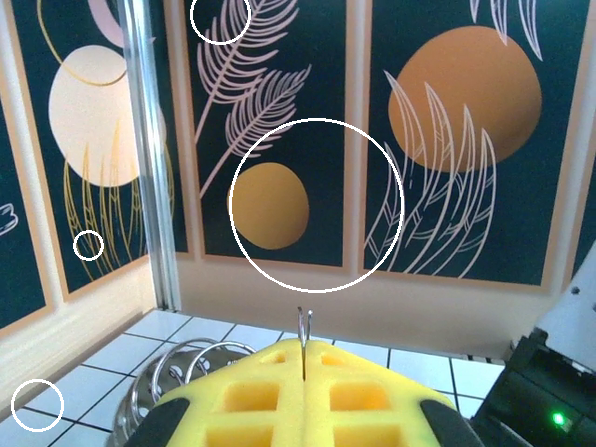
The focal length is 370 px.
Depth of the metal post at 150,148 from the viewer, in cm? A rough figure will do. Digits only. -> 76
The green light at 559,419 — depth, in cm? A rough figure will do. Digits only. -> 23
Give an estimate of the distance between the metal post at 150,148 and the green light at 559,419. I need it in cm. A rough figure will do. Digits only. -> 76
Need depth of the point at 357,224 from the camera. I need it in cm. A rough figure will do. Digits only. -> 71
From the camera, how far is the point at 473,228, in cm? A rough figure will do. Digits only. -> 65
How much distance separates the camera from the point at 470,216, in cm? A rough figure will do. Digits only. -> 64
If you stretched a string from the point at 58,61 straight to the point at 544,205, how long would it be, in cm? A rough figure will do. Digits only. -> 82
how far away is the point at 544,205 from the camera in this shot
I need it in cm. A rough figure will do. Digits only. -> 61
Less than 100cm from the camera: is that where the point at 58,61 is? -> yes
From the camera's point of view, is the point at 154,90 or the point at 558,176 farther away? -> point at 154,90
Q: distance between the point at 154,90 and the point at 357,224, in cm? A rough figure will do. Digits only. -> 49
